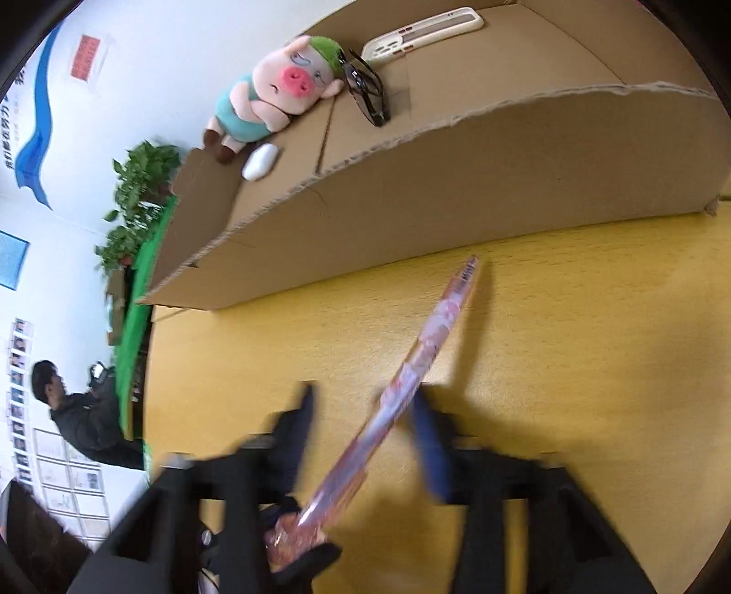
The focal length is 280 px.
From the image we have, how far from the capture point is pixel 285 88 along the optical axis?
222 millimetres

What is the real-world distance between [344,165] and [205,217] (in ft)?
1.003

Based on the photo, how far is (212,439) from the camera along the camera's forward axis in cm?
23.2

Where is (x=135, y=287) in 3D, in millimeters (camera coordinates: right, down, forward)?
(-1071, -130, 1009)

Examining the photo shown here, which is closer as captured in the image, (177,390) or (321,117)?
(321,117)

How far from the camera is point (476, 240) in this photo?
0.377ft

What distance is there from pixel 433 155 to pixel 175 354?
0.433 m

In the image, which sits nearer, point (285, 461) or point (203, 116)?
point (285, 461)

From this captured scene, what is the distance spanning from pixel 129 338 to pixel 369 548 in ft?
3.542

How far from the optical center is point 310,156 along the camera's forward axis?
231 mm

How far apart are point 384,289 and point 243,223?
8.1 centimetres

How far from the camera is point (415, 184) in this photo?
76mm

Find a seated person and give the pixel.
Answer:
(78, 411)

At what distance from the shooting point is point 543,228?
0.097 m

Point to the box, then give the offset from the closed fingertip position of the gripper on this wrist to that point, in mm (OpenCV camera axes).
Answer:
[457,182], offset (28, -76, -55)

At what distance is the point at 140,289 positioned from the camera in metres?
0.845

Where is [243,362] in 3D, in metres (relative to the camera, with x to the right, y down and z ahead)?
(-0.100, 0.040, 0.221)

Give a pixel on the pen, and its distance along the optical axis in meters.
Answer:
(425, 347), 0.101 meters

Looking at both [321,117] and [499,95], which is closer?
[499,95]

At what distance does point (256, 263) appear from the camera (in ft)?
0.456
